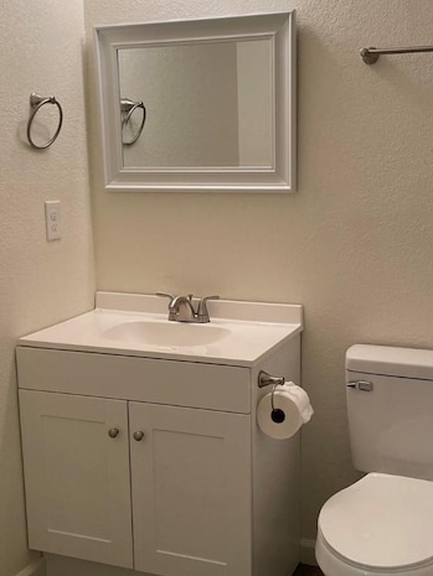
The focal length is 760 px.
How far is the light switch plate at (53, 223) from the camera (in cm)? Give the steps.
Edge pixels: (52, 200), (53, 242)
Physical span ≈ 13.8 cm
Span in the image = √((53 − 52)² + (242 − 200)²) = 42 px
Distance = focal length × physical span / span in the image = 760 × 13.8 / 42 = 249.7 cm
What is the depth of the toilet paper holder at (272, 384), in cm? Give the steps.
Edge pixels: (284, 377), (272, 405)
Physical span ≈ 9.1 cm
Span in the image = √((284 − 272)² + (405 − 377)²) = 30 px
Distance = focal length × physical span / span in the image = 760 × 9.1 / 30 = 230.5 cm
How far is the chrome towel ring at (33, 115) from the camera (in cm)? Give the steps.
Edge pixels: (47, 96), (40, 152)
Physical span ≈ 17.9 cm
Span in the image = √((47 − 40)² + (152 − 96)²) = 56 px
Distance = focal length × physical span / span in the image = 760 × 17.9 / 56 = 242.9 cm
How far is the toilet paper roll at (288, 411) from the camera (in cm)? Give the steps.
Edge pixels: (285, 382), (285, 440)
Physical span ≈ 16.8 cm
Span in the image = 440 − 382 = 58 px
Distance = focal length × physical span / span in the image = 760 × 16.8 / 58 = 220.1 cm
